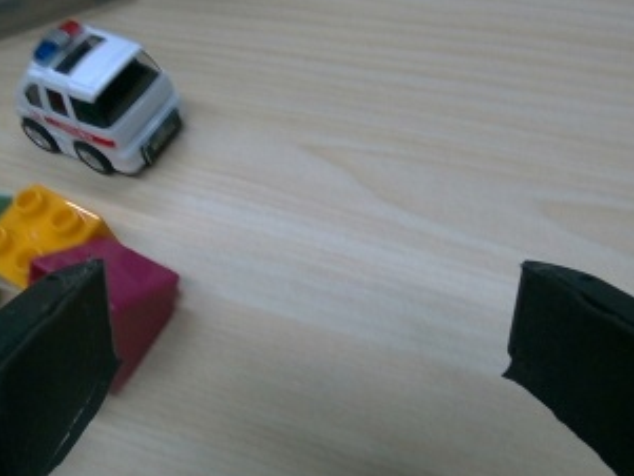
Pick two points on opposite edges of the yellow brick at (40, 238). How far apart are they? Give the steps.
Real size ≈ 3.2 cm
Edge pixels: (0, 276), (77, 204)
Size in pixels = sqrt((77 - 0)^2 + (276 - 204)^2) = 105 px
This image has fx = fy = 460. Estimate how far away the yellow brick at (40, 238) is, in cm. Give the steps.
Distance from the camera = focal length * real size / size in pixels = 460 * 3.2 / 105 = 14.0 cm
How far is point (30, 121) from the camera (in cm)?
17.5
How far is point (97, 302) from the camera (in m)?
0.079
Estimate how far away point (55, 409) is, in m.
0.067
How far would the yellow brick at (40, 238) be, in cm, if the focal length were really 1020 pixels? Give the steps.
Distance from the camera = focal length * real size / size in pixels = 1020 * 3.2 / 105 = 31.1 cm
